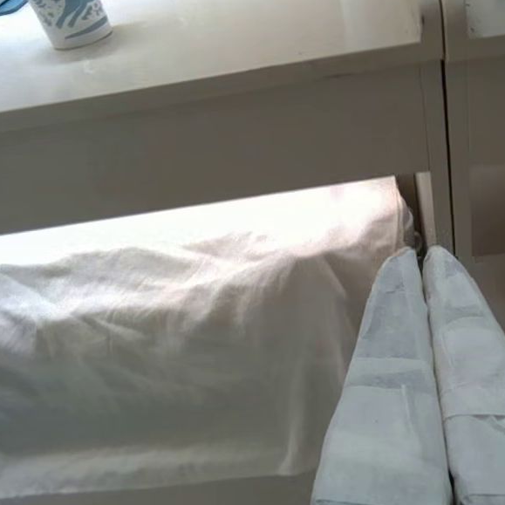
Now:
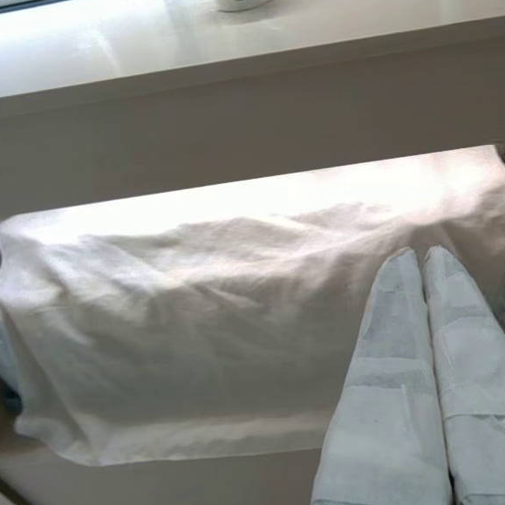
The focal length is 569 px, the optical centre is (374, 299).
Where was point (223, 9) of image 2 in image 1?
[56, 46]
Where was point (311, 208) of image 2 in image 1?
[203, 236]
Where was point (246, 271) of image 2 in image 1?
[133, 302]
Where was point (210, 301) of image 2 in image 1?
[97, 332]
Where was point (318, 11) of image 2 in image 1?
[141, 51]
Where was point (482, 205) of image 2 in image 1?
[369, 235]
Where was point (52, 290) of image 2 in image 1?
out of view
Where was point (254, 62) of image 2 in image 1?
[53, 108]
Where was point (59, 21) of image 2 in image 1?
out of view
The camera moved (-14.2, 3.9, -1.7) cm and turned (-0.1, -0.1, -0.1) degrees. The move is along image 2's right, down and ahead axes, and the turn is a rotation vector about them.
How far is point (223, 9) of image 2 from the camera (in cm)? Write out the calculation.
In image 1: (56, 46)
Lens distortion: small
With the camera's turn undone = (56, 46) rotated by (0.1, 0.1, 0.1) degrees = (57, 45)
Disparity in x = 57 - 223 = -166 px
Pixels from centre = 57 - 374 = -317 px
Depth = (focal length * move right - pixels from centre * move ahead) / disparity = (569 * (-14.2) - (-317) * (-1.7)) / (-166) = (-8079.8 - 538.9) / (-166) = -8618.7 / (-166) = 51.9 cm
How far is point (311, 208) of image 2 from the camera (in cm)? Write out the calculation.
In image 1: (203, 236)
Lens distortion: small
With the camera's turn undone = (203, 236) rotated by (0.1, 0.1, 0.1) degrees = (204, 235)
Disparity in x = 204 - 311 = -107 px
Pixels from centre = 204 - 374 = -170 px
Depth = (focal length * move right - pixels from centre * move ahead) / disparity = (569 * (-14.2) - (-170) * (-1.7)) / (-107) = (-8079.8 - 289) / (-107) = -8368.8 / (-107) = 78.2 cm
